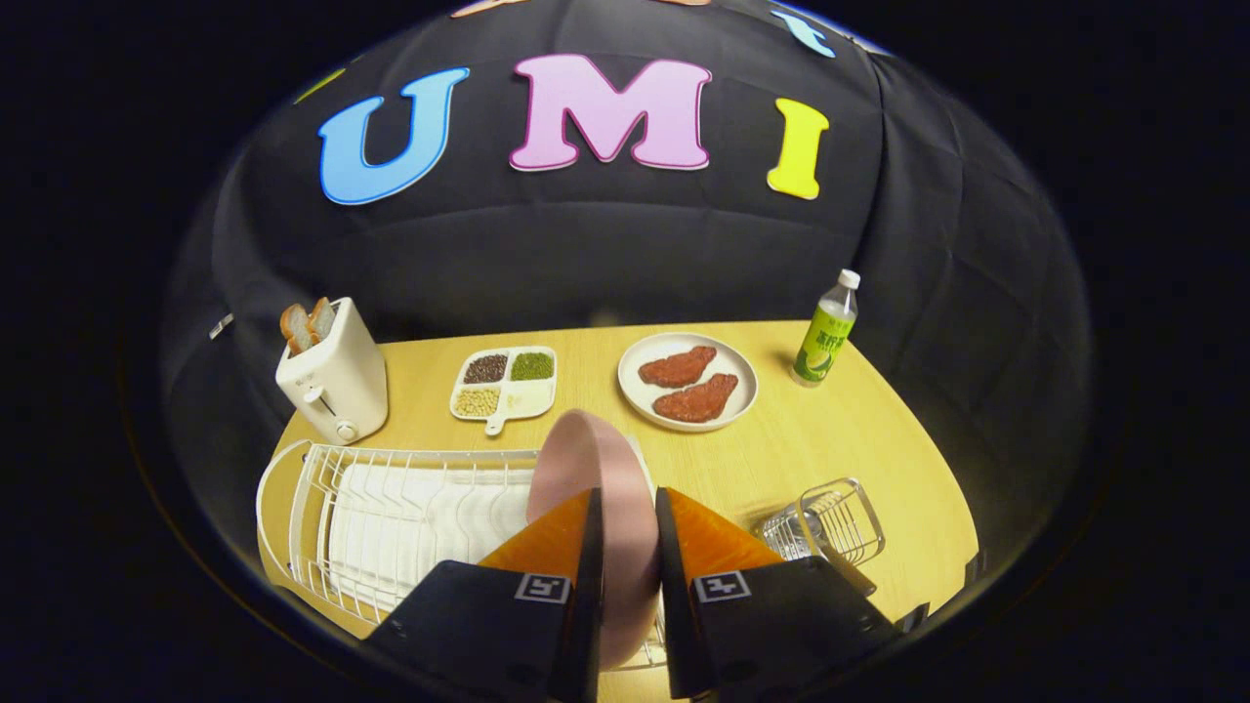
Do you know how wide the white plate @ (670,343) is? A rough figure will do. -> 19 centimeters
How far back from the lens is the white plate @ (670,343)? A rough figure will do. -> 50 centimeters
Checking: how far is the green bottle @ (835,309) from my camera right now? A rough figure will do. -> 37 centimeters
